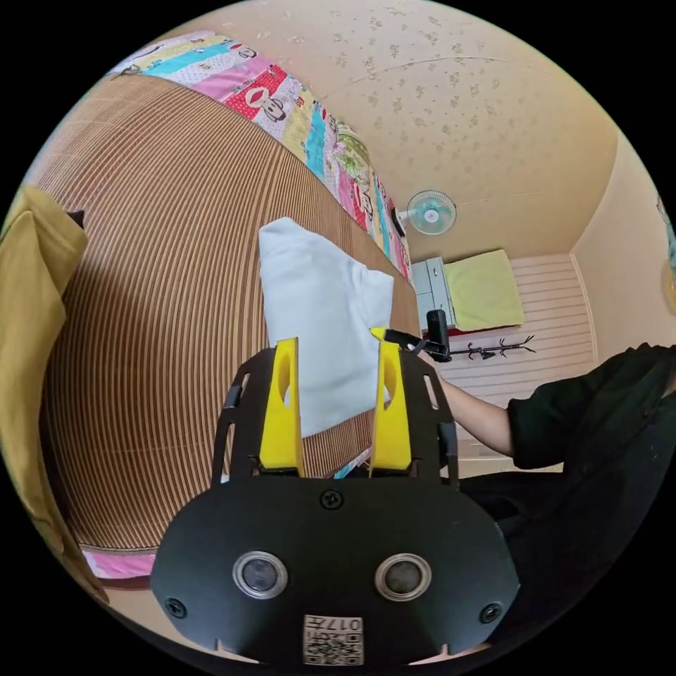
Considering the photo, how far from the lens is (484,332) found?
2.23 m

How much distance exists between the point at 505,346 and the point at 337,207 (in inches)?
103.05

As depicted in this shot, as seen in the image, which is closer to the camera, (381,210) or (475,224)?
(381,210)

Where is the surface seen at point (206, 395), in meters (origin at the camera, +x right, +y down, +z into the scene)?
(-0.176, 0.066, 0.219)

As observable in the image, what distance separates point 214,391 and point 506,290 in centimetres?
290.7

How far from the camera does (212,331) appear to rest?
23.8cm

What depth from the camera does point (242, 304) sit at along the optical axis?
0.933ft

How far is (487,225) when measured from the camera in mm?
1588

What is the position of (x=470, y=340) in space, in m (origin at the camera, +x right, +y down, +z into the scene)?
(1.718, -0.055, 2.317)

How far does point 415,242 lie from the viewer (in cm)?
204.0

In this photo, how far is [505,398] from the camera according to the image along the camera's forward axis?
204.4cm

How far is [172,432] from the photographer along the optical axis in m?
0.17

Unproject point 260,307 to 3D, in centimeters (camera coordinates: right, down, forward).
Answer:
(-13.8, -6.3, 31.5)

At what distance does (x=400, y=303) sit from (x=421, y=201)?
0.87m

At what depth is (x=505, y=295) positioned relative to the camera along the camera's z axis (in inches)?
75.86

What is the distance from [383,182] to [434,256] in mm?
1392

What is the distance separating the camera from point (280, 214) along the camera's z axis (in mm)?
369

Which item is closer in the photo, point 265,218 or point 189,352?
point 189,352

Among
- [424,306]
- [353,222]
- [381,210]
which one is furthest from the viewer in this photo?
[424,306]

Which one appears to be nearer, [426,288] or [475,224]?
[475,224]

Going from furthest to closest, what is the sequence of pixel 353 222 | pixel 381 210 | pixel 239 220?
pixel 381 210 → pixel 353 222 → pixel 239 220

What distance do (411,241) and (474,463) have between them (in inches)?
96.63

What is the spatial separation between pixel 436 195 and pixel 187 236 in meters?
1.56
